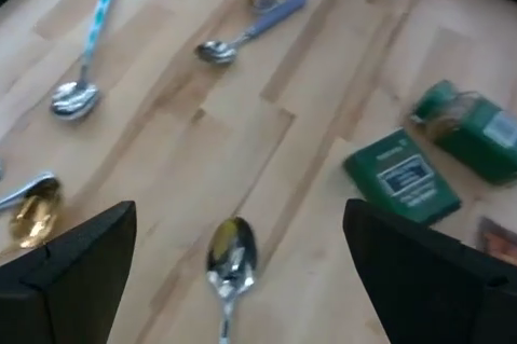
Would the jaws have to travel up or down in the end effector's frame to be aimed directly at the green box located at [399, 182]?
down
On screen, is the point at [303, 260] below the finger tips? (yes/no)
yes
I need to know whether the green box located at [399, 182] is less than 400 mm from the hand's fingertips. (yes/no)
yes
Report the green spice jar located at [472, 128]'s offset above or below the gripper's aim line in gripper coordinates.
27 mm down
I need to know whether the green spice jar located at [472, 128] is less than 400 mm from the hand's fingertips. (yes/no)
yes
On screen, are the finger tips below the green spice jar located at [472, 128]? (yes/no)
yes
